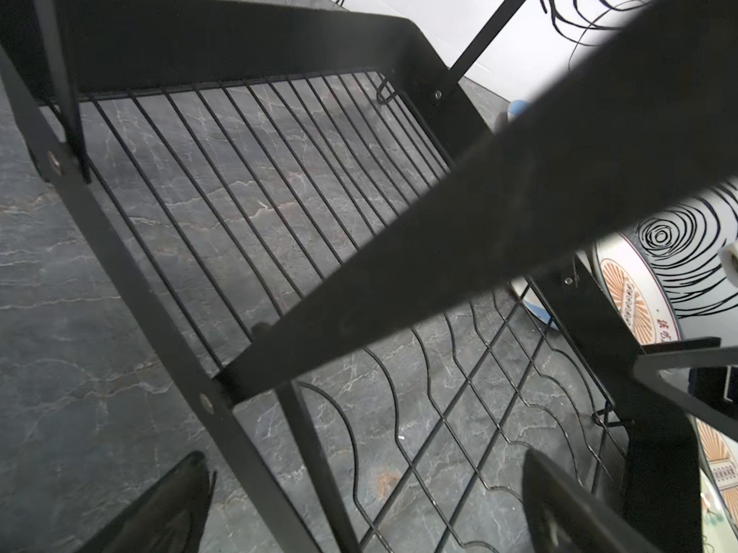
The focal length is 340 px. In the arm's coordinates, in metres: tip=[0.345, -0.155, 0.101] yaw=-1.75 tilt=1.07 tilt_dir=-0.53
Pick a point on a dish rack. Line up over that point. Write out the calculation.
Dish rack: pixel (201, 37)
Spot straight below the gripper: (267, 464)
Offset right in the picture ≈ -0.080 m
Offset up in the picture ≈ 0.188 m
Picture right, in the arm's axes = (cos(yaw), sin(yaw)) = (cos(-1.75), sin(-1.75)) = (-0.178, -0.984)
Picture up, in the arm's axes = (-sin(yaw), cos(yaw)) = (0.984, -0.178)
Move = offset right × picture right + offset up × picture up = -0.080 × (-0.178, -0.984) + 0.188 × (0.984, -0.178) = (0.199, 0.045) m
Target = tip + move = (0.345, -0.155) + (0.199, 0.045) = (0.544, -0.110) m
Distance to move = √(0.199² + 0.045²) = 0.204 m
Lined up to begin with (within 0.02 m)? 0.204 ≥ 0.02, so no
